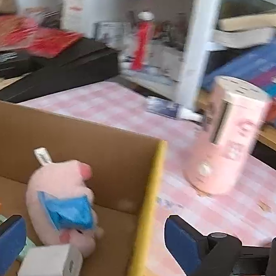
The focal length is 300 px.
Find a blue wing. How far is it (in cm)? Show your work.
Pixel: (64, 203)
Edges: (44, 210), (92, 210)
Apparent span = 92 - 44 = 48 px
True span ≈ 4.4 cm
Distance = focal length * true span / apparent span = 300 * 4.4 / 48 = 27.5 cm
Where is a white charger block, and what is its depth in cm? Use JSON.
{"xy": [51, 265], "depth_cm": 24.1}
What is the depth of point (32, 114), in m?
0.33
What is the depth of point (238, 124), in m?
0.35
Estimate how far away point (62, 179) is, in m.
0.30
